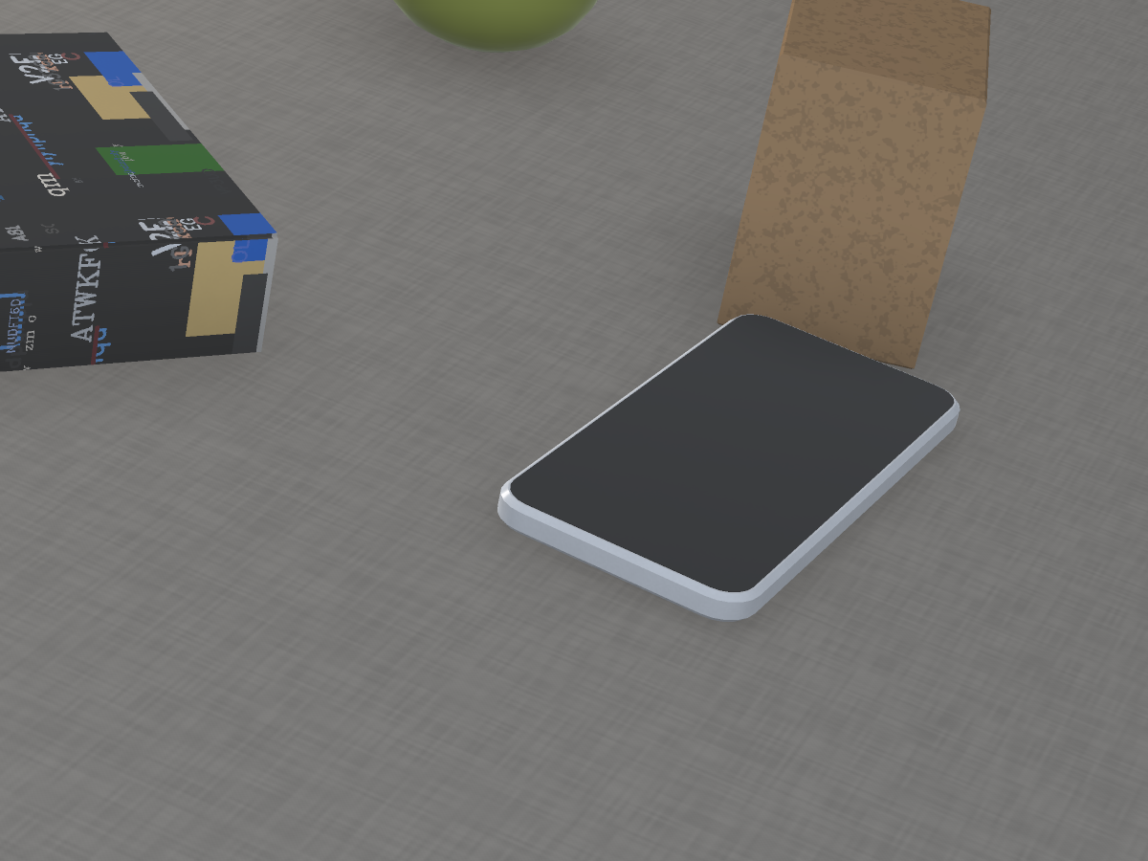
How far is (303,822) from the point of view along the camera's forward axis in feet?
1.931

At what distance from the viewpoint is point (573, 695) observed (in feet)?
2.121

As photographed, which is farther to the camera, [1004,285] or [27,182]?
[1004,285]

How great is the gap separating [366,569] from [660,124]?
308 millimetres

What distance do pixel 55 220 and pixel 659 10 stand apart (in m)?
0.363

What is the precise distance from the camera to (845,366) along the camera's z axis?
2.613 ft

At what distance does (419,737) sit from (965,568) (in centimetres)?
17.2

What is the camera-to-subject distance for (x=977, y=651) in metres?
0.695

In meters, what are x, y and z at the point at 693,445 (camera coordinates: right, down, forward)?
(0.030, 0.004, 0.741)

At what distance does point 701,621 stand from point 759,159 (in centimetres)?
16.7

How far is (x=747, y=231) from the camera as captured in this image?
0.808m

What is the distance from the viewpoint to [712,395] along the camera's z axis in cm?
76.7

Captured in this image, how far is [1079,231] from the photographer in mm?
931

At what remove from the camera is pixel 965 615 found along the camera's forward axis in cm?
70.9

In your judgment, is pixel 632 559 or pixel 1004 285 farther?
pixel 1004 285

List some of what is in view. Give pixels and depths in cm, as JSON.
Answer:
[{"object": "phone", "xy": [730, 466], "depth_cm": 73.5}]

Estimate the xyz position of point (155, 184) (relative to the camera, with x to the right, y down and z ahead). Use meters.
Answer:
(-0.109, -0.064, 0.755)

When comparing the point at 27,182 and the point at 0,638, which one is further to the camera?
the point at 27,182
